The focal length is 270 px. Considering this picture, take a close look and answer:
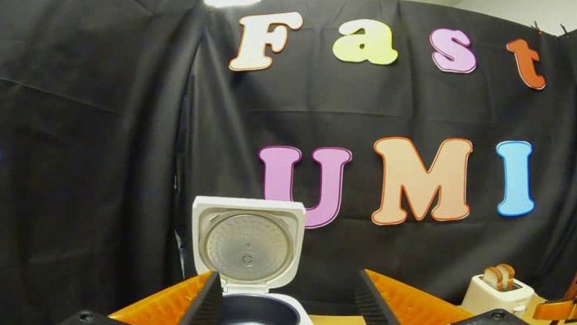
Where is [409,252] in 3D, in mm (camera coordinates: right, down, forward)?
(373, 316, 709)

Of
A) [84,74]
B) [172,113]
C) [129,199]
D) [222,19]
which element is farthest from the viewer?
[222,19]

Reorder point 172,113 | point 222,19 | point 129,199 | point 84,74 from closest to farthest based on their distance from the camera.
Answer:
point 84,74 → point 129,199 → point 172,113 → point 222,19

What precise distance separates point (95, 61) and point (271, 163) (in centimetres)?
62.1

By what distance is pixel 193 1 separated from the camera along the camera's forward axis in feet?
2.92

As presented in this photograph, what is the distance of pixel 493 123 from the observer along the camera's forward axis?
2.193 ft

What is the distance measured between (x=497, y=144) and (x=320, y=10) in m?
0.88

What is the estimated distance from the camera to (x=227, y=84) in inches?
36.37

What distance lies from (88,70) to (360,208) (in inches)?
33.04

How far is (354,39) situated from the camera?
836mm

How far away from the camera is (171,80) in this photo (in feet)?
2.65

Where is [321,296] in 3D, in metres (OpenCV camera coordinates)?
(0.108, 0.499, 0.754)

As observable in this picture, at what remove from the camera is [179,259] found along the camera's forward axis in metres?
0.81

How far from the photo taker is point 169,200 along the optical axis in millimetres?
782

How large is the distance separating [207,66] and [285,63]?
0.30 metres

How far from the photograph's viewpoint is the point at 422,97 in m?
0.74

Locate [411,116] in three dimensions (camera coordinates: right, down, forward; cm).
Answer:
(38.2, -16.3, 74.5)

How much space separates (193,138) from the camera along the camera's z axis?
849 millimetres

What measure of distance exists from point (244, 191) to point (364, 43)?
72.8cm

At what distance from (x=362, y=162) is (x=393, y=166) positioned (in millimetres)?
96

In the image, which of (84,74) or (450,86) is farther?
(450,86)

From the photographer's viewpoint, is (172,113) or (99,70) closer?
(99,70)
